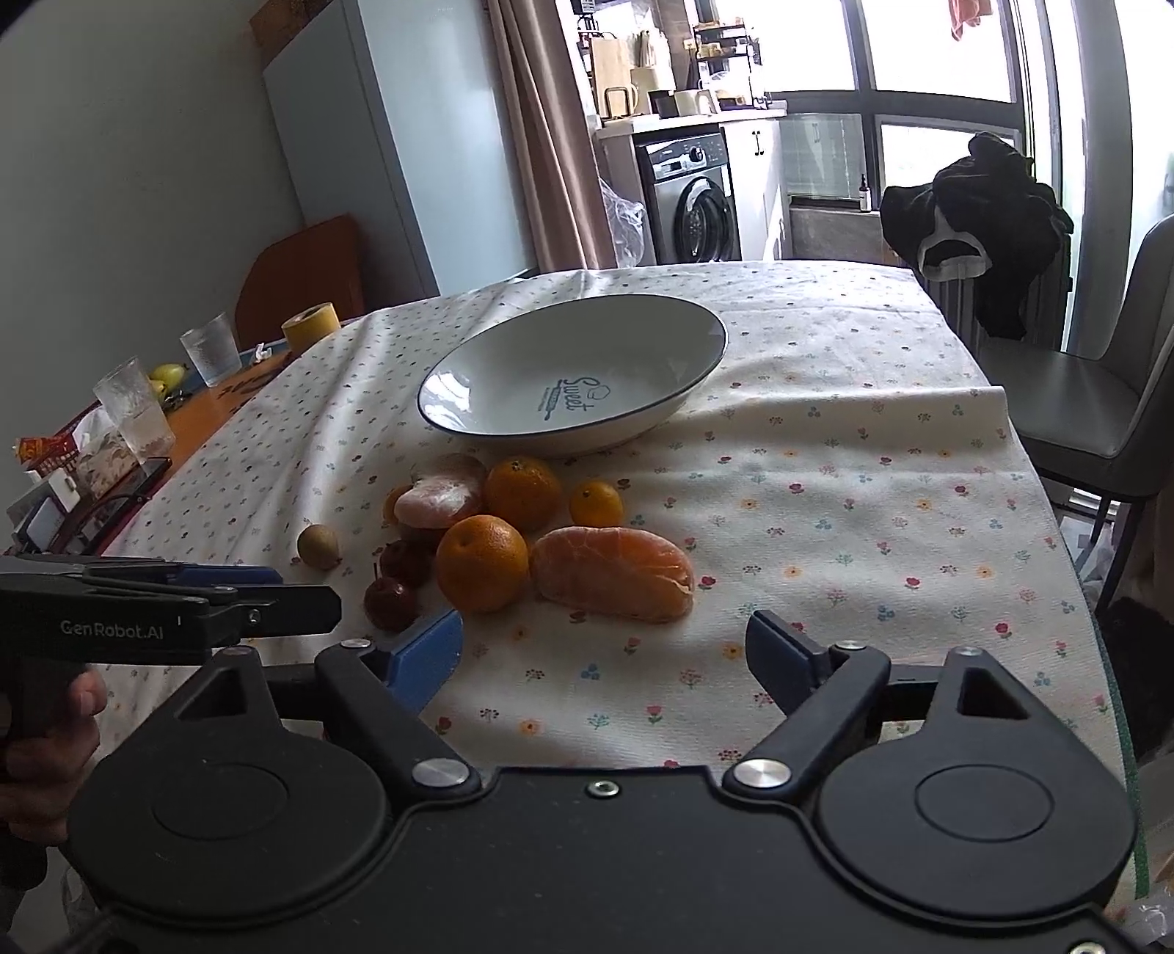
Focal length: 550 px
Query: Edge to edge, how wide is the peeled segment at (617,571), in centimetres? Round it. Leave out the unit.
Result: 4
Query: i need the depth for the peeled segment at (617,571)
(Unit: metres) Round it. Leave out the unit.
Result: 0.22
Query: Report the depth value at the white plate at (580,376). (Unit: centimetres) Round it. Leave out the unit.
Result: 40
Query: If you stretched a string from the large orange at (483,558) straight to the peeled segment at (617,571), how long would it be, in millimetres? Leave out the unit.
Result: 56
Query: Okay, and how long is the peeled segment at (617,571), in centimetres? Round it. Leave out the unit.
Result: 7
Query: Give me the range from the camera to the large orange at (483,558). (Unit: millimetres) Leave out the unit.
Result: 222
